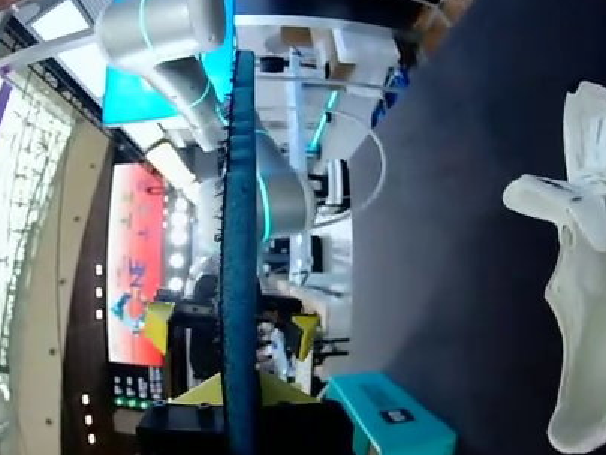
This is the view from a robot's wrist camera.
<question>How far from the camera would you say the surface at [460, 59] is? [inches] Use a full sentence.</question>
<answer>The z-distance from the camera to the surface at [460, 59] is 16.5 inches.</answer>
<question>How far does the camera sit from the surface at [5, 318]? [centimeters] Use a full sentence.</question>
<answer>The surface at [5, 318] is at a depth of 346.4 centimeters.</answer>
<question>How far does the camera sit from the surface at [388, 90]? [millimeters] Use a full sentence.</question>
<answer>The range from the camera to the surface at [388, 90] is 1556 millimeters.</answer>
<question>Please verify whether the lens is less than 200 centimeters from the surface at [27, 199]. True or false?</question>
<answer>False.</answer>
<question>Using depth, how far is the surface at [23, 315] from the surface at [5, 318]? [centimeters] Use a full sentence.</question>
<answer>A string stretched from the surface at [23, 315] to the surface at [5, 318] would measure 38.2 centimeters.</answer>
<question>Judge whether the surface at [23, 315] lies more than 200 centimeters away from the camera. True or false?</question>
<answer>True.</answer>
